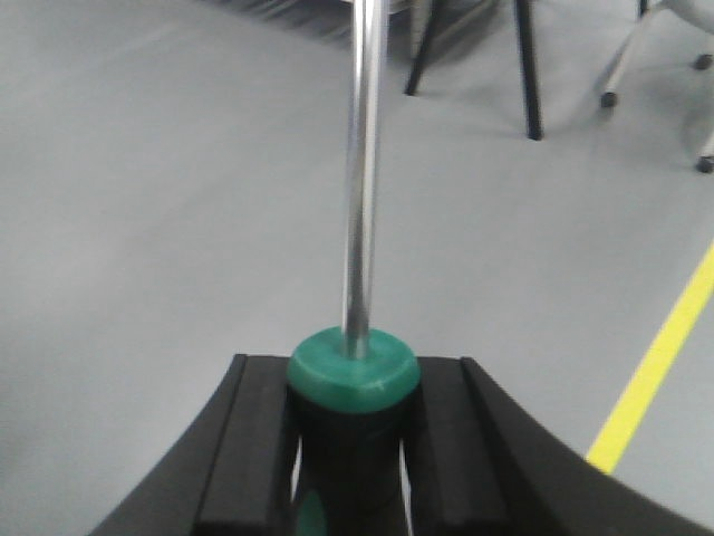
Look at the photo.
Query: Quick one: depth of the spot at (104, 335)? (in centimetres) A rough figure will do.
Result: 154 cm from the camera.
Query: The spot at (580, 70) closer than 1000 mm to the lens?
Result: No
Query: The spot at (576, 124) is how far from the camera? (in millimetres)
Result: The spot at (576, 124) sits about 2018 mm away.
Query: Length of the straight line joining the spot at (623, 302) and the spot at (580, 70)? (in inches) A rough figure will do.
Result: Straight line: 46 in.
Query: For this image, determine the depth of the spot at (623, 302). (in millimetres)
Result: Around 1481 mm.
